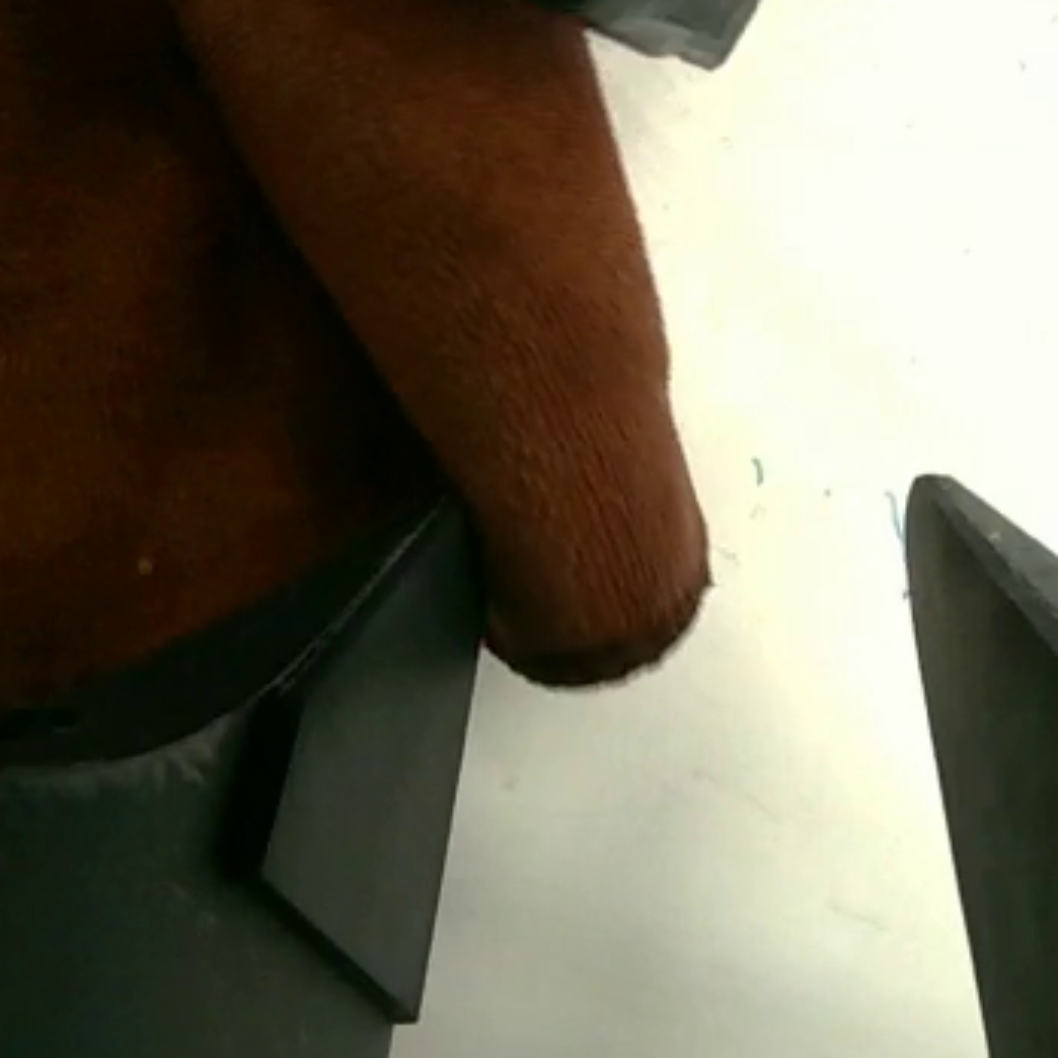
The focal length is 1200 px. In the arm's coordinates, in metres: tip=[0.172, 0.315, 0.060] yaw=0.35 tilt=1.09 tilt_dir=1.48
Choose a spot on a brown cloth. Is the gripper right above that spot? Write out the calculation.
Brown cloth: pixel (174, 229)
Going straight down, the gripper lands at: (689, 505)
Offset right in the picture ≈ -0.052 m
Offset up in the picture ≈ 0.035 m
Picture right, in the arm's axes = (cos(yaw), sin(yaw)) = (cos(0.35), sin(0.35)) = (0.939, 0.343)
Picture up, in the arm's axes = (-sin(yaw), cos(yaw)) = (-0.343, 0.939)
Move = offset right × picture right + offset up × picture up = -0.052 × (0.939, 0.343) + 0.035 × (-0.343, 0.939) = (-0.061, 0.015) m
Goal = tip + move = (0.172, 0.315) + (-0.061, 0.015) = (0.111, 0.330) m
Length of the move = √((-0.061)² + 0.015²) = 0.063 m
Lined up (within 0.02 m)? 0.063 ≥ 0.02, so no
